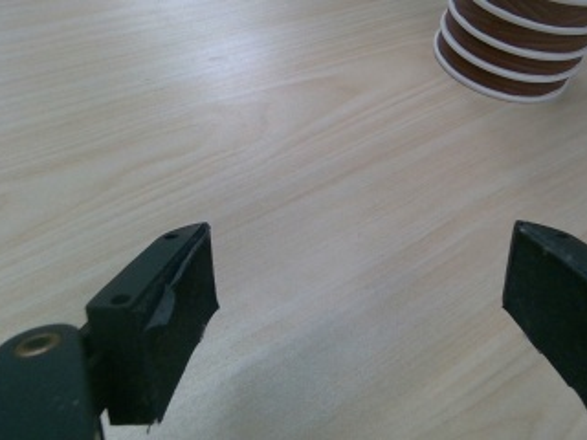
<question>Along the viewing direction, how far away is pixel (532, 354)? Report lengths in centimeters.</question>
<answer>14.4</answer>
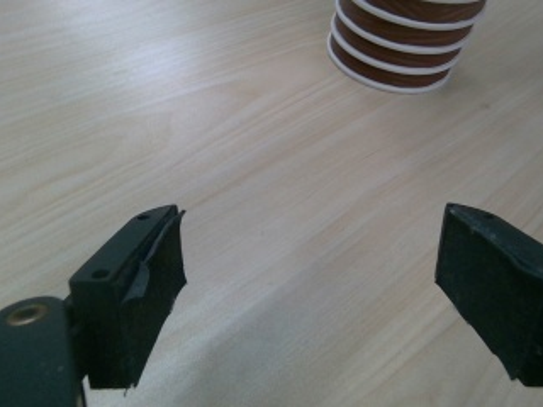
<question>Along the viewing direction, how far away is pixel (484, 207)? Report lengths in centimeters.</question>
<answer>18.6</answer>
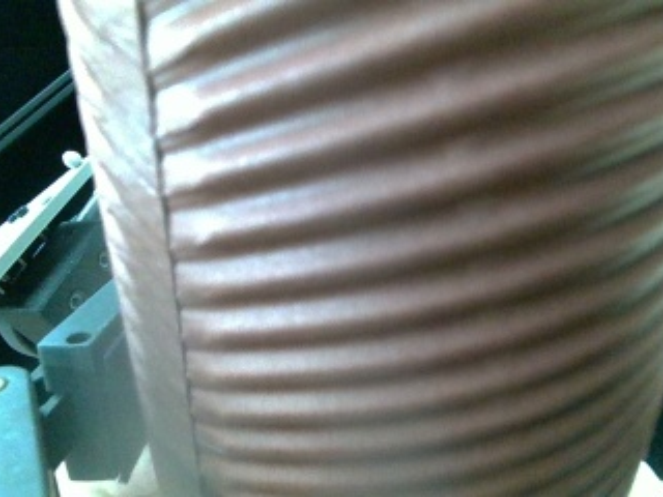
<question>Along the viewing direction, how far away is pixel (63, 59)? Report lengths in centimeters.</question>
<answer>105.9</answer>
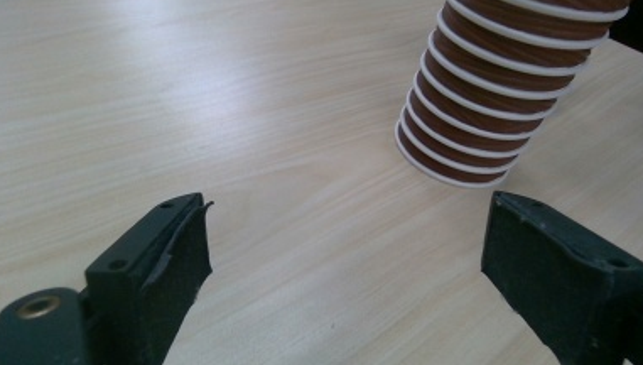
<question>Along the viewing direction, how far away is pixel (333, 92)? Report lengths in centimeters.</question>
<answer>31.1</answer>
